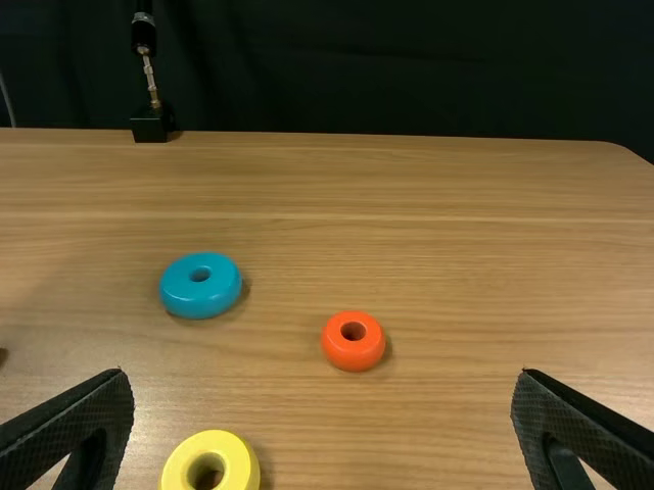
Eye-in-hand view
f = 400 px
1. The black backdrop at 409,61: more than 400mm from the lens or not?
Yes.
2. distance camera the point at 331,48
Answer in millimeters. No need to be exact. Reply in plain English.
Depth: 634mm.
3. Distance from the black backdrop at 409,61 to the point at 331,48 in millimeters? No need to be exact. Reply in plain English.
About 127mm.
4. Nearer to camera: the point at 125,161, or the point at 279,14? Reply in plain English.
The point at 125,161, by the look of it.
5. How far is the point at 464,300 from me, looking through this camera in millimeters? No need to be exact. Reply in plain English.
Roughly 323mm from the viewpoint.
